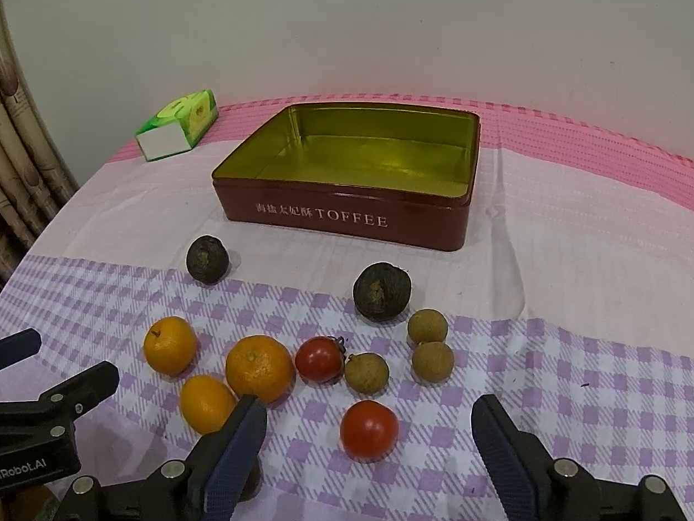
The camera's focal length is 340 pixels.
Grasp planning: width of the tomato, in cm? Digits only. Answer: 3.1
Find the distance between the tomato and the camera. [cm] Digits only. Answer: 19.8
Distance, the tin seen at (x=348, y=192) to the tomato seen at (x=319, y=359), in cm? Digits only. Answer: 13.0
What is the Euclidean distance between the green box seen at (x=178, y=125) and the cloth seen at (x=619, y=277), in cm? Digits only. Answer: 59.2
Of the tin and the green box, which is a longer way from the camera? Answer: green box
